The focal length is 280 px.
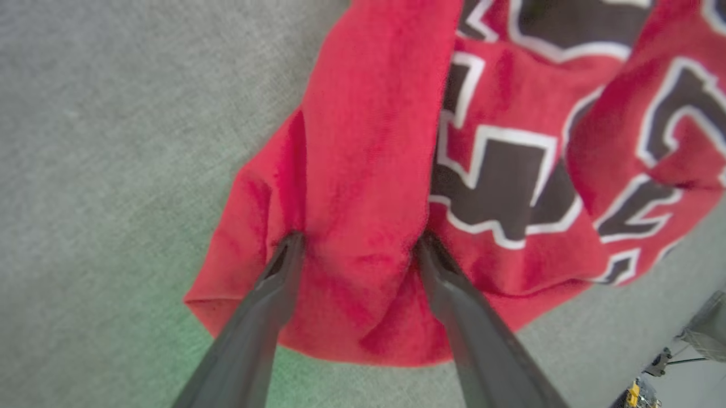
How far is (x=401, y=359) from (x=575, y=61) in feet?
0.387

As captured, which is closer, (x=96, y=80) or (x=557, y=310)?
(x=96, y=80)

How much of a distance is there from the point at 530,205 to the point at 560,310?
8.3cm

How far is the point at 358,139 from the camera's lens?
0.290 ft

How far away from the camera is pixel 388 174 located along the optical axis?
90 mm

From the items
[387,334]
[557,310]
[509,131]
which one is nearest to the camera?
[509,131]

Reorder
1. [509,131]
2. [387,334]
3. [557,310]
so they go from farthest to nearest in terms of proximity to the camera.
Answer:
[557,310]
[387,334]
[509,131]

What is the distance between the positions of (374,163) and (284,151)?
3.0 centimetres

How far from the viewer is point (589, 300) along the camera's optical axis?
142mm

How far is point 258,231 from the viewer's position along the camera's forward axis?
94 mm

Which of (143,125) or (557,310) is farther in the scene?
(557,310)

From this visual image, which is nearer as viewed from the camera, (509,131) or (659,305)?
(509,131)

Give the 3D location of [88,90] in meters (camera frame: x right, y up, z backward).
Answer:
(-0.093, 0.035, -0.090)

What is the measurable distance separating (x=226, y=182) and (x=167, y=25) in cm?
5.9

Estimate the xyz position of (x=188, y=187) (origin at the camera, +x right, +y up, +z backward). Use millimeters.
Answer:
(-60, 2, -96)

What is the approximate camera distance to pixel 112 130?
0.300 feet

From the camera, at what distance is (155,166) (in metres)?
0.094

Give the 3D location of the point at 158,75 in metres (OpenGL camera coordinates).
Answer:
(-0.070, 0.041, -0.094)

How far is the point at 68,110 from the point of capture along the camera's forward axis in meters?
0.089

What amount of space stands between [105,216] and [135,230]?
0.011m

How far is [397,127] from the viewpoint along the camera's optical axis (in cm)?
8.6

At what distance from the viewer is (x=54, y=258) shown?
0.293 ft
